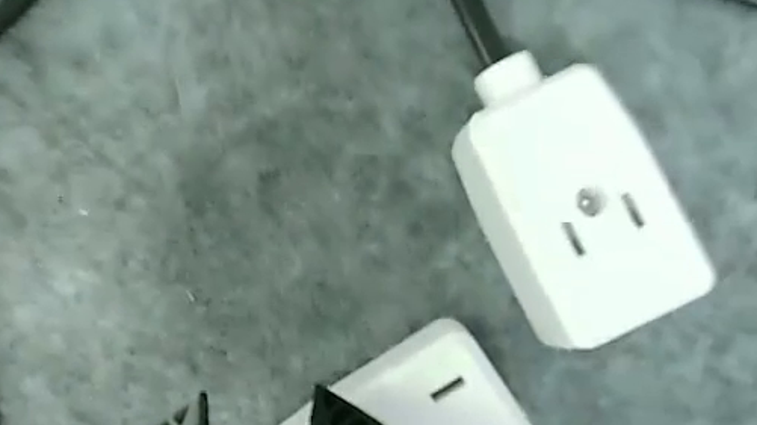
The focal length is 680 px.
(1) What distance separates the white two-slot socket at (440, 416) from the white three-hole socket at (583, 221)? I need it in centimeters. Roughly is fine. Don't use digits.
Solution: five centimetres
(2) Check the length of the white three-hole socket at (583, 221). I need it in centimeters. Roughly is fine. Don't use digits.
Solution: six centimetres
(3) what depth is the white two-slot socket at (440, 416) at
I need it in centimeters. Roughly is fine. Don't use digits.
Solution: thirteen centimetres
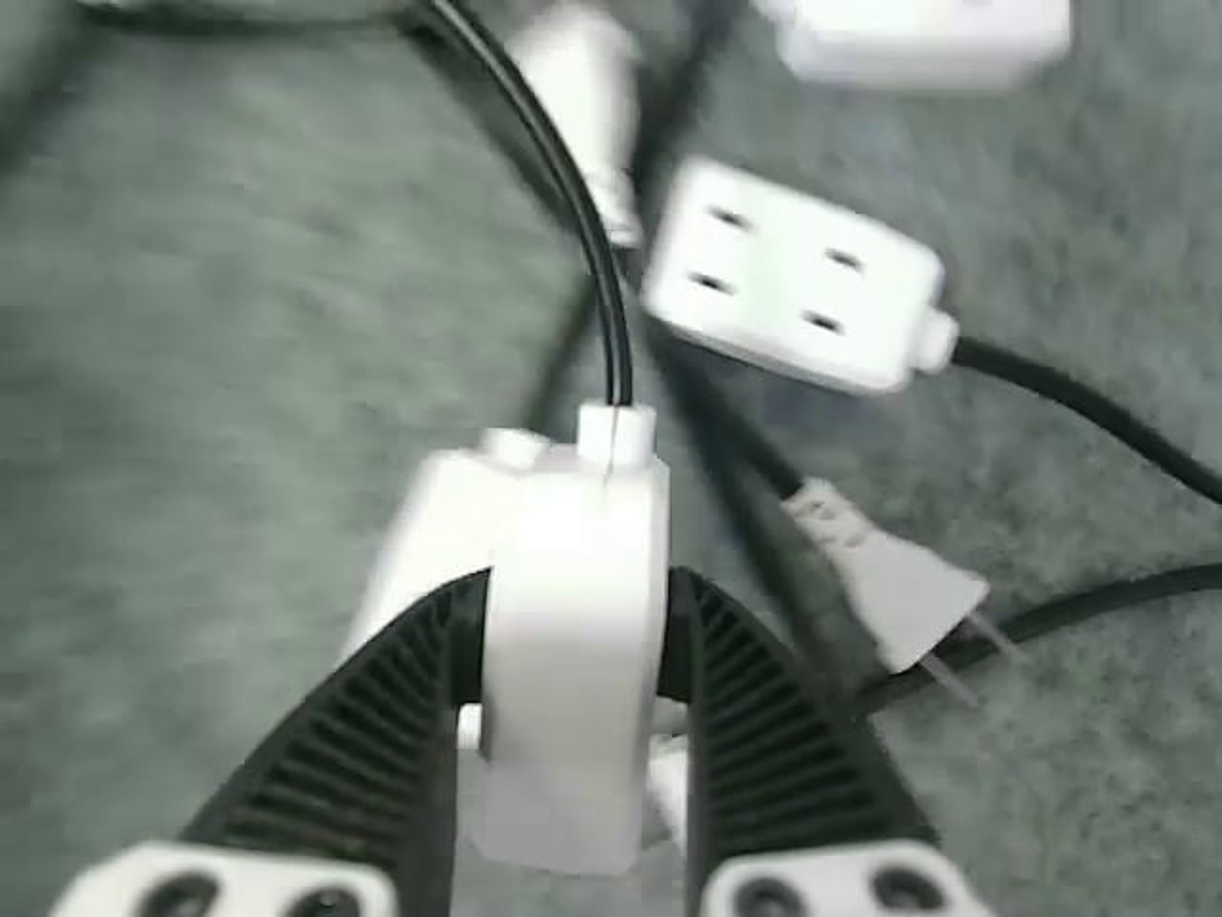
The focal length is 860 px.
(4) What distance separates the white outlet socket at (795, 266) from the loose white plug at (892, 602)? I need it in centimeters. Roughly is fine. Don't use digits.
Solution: seven centimetres
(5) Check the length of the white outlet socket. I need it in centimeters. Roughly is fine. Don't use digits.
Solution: six centimetres
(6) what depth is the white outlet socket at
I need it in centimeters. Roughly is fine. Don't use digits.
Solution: sixteen centimetres
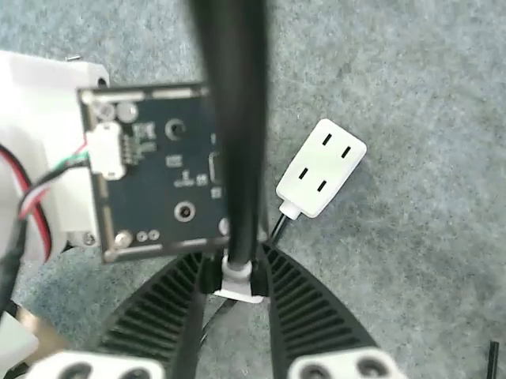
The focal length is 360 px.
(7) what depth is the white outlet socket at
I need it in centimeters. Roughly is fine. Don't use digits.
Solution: nineteen centimetres
